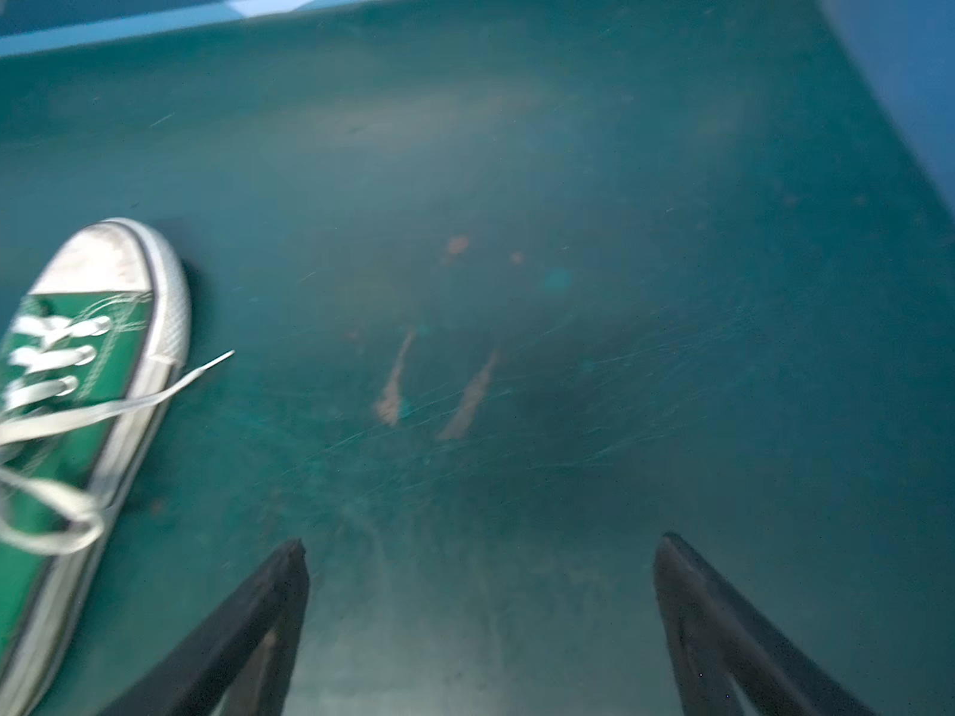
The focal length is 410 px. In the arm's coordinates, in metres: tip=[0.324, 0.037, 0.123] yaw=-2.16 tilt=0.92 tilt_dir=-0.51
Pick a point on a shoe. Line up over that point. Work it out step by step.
Shoe: at (52, 398)
Spot straight below the gripper: (491, 546)
Offset right in the image ≈ -0.229 m
Offset up in the image ≈ 0.067 m
Image right, in the arm's axes = (cos(yaw), sin(yaw)) = (cos(-2.16), sin(-2.16)) = (-0.556, -0.831)
Image up, in the arm's axes = (-sin(yaw), cos(yaw)) = (0.831, -0.556)
Move = offset right × image right + offset up × image up = -0.229 × (-0.556, -0.831) + 0.067 × (0.831, -0.556) = (0.183, 0.153) m
New position = tip + move = (0.324, 0.037) + (0.183, 0.153) = (0.507, 0.190) m
Length of the move = √(0.183² + 0.153²) = 0.239 m
Lined up before the move (within 0.02 m)? 0.239 ≥ 0.02, so no
